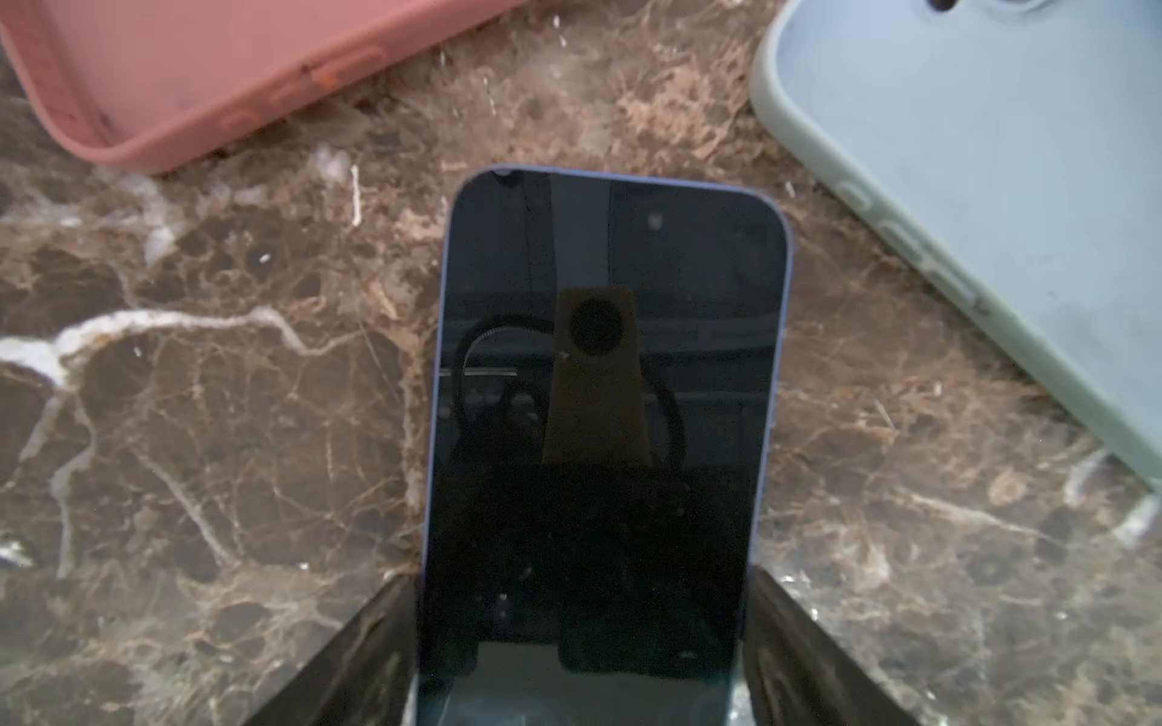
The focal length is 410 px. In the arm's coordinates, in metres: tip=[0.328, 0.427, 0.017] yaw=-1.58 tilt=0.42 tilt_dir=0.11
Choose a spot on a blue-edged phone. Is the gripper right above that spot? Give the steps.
Blue-edged phone: at (605, 409)
Spot straight below the gripper: (576, 591)
Gap right in the image ≈ 0.007 m
Gap up in the image ≈ 0.041 m
Image right, in the arm's axes = (cos(yaw), sin(yaw)) = (cos(-1.58), sin(-1.58)) = (-0.009, -1.000)
Image up, in the arm's axes = (-sin(yaw), cos(yaw)) = (1.000, -0.009)
Move = gap right × image right + gap up × image up = 0.007 × (-0.009, -1.000) + 0.041 × (1.000, -0.009) = (0.041, -0.007) m
Target = tip + move = (0.328, 0.427) + (0.041, -0.007) = (0.369, 0.420) m
Length of the move = √(0.041² + (-0.007)²) = 0.042 m
Lined up (within 0.02 m)? 0.042 ≥ 0.02, so no
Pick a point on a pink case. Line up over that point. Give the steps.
Pink case: at (189, 75)
Spot straight below the gripper: (576, 591)
Gap right in the image ≈ -0.086 m
Gap up in the image ≈ 0.110 m
Image right, in the arm's axes = (cos(yaw), sin(yaw)) = (cos(-1.58), sin(-1.58)) = (-0.009, -1.000)
Image up, in the arm's axes = (-sin(yaw), cos(yaw)) = (1.000, -0.009)
Move = gap right × image right + gap up × image up = -0.086 × (-0.009, -1.000) + 0.110 × (1.000, -0.009) = (0.111, 0.085) m
Target = tip + move = (0.328, 0.427) + (0.111, 0.085) = (0.439, 0.512) m
Length of the move = √(0.111² + 0.085²) = 0.140 m
Lined up before moving (within 0.02 m)? 0.140 ≥ 0.02, so no
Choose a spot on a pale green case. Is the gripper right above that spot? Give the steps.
Pale green case: at (975, 189)
Spot straight below the gripper: (576, 591)
Gap right in the image ≈ 0.088 m
Gap up in the image ≈ 0.086 m
Image right, in the arm's axes = (cos(yaw), sin(yaw)) = (cos(-1.58), sin(-1.58)) = (-0.009, -1.000)
Image up, in the arm's axes = (-sin(yaw), cos(yaw)) = (1.000, -0.009)
Move = gap right × image right + gap up × image up = 0.088 × (-0.009, -1.000) + 0.086 × (1.000, -0.009) = (0.085, -0.089) m
Target = tip + move = (0.328, 0.427) + (0.085, -0.089) = (0.413, 0.338) m
Length of the move = √(0.085² + (-0.089)²) = 0.123 m
Lined up (within 0.02 m)? 0.123 ≥ 0.02, so no
